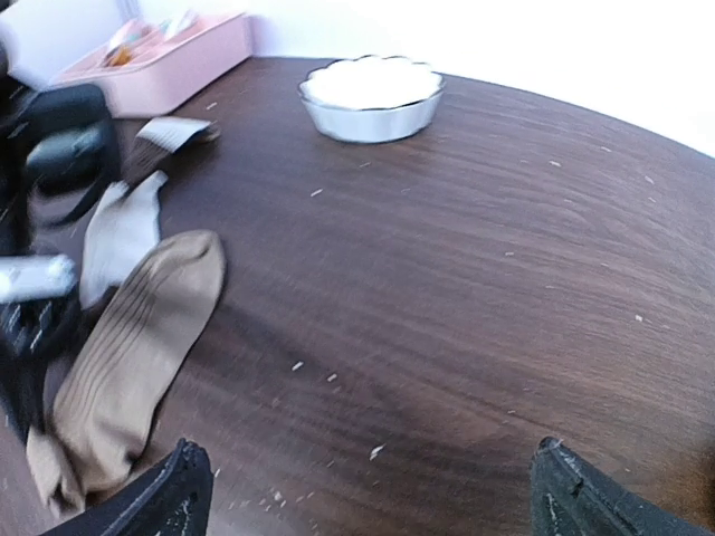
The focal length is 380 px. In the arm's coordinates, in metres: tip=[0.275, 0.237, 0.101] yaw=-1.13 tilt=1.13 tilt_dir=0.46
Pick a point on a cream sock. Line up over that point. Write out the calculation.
Cream sock: at (121, 233)
Spot straight below the gripper: (381, 499)
Offset right in the picture: about -0.221 m
Offset up in the picture: about 0.193 m
Picture right, in the arm's axes = (cos(yaw), sin(yaw)) = (cos(-1.13), sin(-1.13)) = (0.427, -0.904)
Picture up, in the arm's axes = (-sin(yaw), cos(yaw)) = (0.904, 0.427)
Move = offset right * picture right + offset up * picture up = -0.221 * (0.427, -0.904) + 0.193 * (0.904, 0.427) = (0.080, 0.282) m
New position = tip + move = (0.275, 0.237) + (0.080, 0.282) = (0.355, 0.519) m
Distance to move = sqrt(0.080^2 + 0.282^2) = 0.293 m
Lined up already (within 0.02 m)? 0.293 >= 0.02, so no
